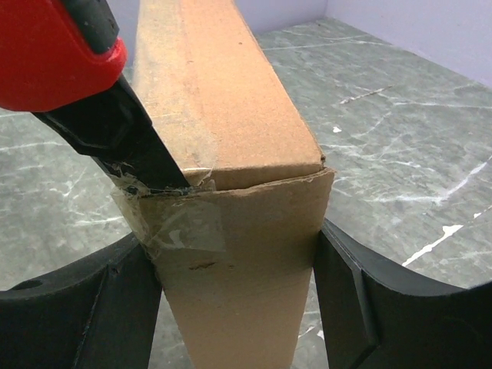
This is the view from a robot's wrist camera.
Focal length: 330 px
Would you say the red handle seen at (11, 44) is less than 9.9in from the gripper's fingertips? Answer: Yes
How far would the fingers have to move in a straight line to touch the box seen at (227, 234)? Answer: 4.5cm
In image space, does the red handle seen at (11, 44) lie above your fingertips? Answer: Yes
